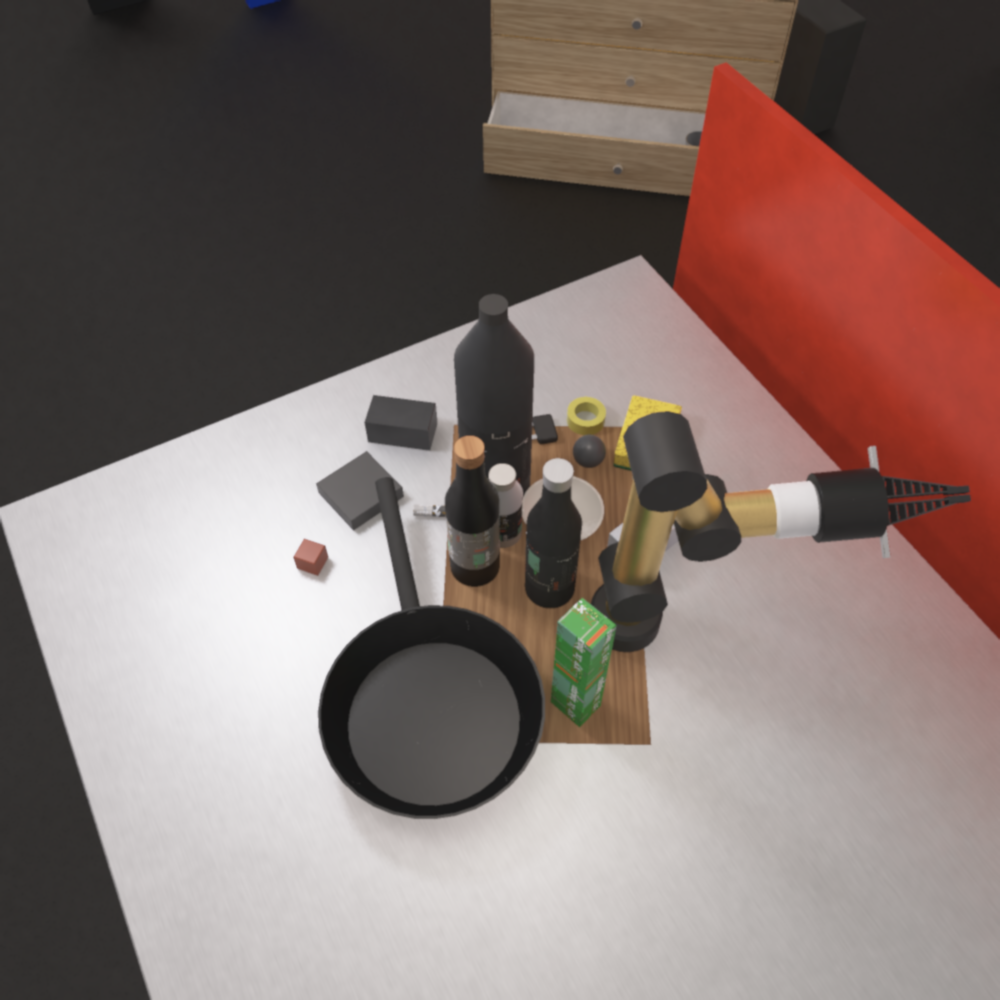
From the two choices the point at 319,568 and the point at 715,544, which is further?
the point at 319,568

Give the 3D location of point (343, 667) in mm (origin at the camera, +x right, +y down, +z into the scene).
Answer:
(-171, 183, 1081)

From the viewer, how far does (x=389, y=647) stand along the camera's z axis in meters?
1.117

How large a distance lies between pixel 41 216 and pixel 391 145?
3.358 feet

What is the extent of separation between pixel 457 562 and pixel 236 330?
1617 millimetres

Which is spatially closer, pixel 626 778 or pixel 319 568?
pixel 626 778

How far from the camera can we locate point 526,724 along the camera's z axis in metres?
1.059

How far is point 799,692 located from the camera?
109.8 cm

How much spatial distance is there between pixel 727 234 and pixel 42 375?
70.47 inches

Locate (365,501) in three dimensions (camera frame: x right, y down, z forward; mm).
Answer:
(-166, 2, 1221)

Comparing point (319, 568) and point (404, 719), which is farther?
point (319, 568)

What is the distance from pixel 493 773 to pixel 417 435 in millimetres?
447

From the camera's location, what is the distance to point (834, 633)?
1.139 meters

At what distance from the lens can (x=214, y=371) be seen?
2463 mm

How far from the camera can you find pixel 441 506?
122.6 centimetres

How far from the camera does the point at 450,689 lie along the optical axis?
1097mm

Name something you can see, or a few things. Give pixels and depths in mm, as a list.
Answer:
- bottle (497, 389): 1049 mm

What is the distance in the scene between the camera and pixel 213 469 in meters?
1.278
